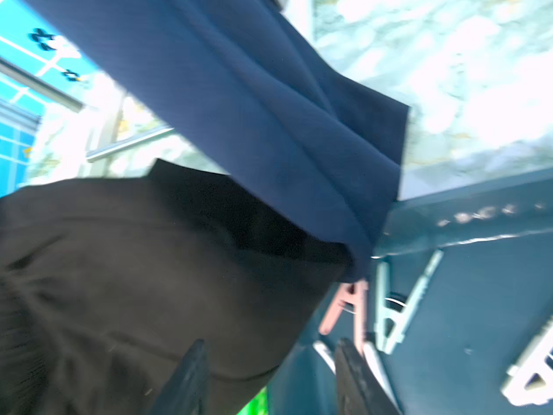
Q: What is the distance that the fingertips are from the pinkish-tan pin seen at 340,303? Round it.
A: About 16 cm straight-line.
Q: I need to line up with the mint pin seen at 380,314. How far sideways? Round it.
A: Looks like 9 cm to the right.
Q: The white pin seen at 552,332 is on the left or the right of the end effector?
A: That's right.
